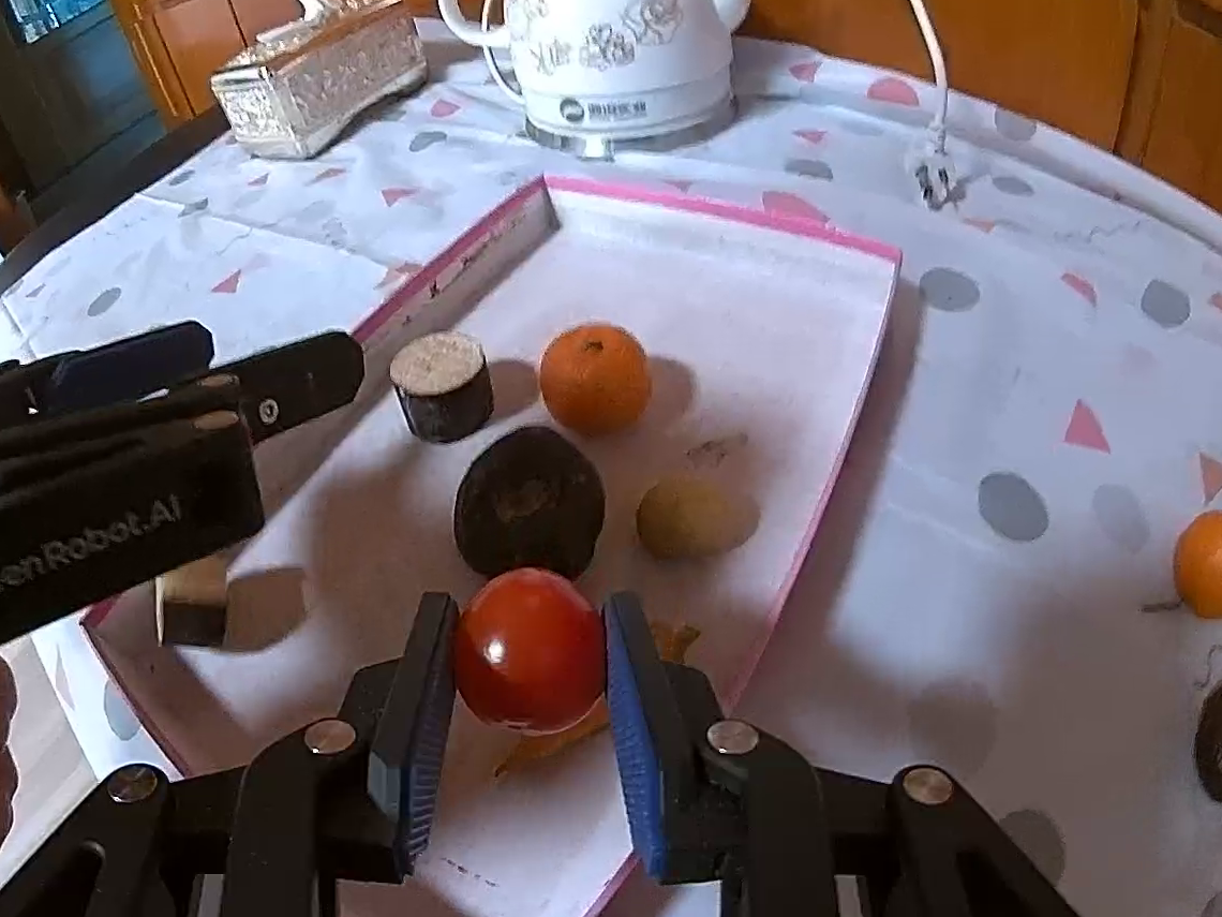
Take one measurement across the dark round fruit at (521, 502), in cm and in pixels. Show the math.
True size ≈ 4.5 cm
Edges: (455, 502), (605, 502)
Apparent size = 605 - 455 = 150 px
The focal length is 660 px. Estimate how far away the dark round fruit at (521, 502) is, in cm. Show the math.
Depth = focal length * true size / apparent size = 660 * 4.5 / 150 = 19.8 cm
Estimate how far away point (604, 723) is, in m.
0.167
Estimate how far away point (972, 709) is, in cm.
14.7
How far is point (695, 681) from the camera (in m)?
0.093
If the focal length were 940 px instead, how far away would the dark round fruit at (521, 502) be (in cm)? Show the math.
Depth = focal length * true size / apparent size = 940 * 4.5 / 150 = 28.2 cm
